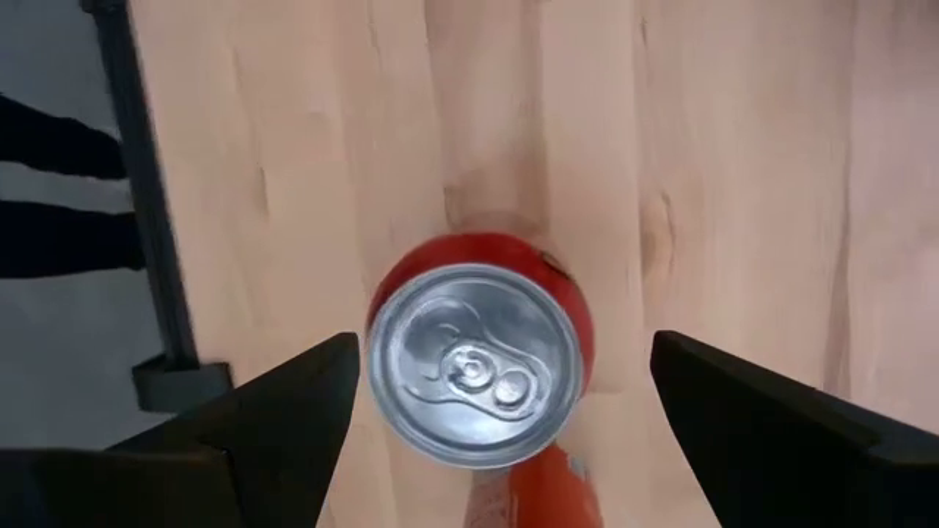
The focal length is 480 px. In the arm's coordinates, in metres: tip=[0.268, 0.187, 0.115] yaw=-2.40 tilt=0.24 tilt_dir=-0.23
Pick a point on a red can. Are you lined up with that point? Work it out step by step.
Red can: pixel (477, 368)
Where the gripper would land: (514, 339)
Offset right in the image ≈ -0.009 m
Offset up in the image ≈ -0.007 m
Image right, in the arm's axes = (cos(yaw), sin(yaw)) = (cos(-2.40), sin(-2.40)) = (-0.737, -0.675)
Image up, in the arm's axes = (-sin(yaw), cos(yaw)) = (0.675, -0.737)
Move = offset right × image right + offset up × image up = -0.009 × (-0.737, -0.675) + (-0.007) × (0.675, -0.737) = (0.002, 0.011) m
Target = tip + move = (0.268, 0.187) + (0.002, 0.011) = (0.270, 0.198) m
Distance to move = √(0.002² + 0.011²) = 0.011 m
Lined up (within 0.02 m)? 0.011 < 0.02, so yes
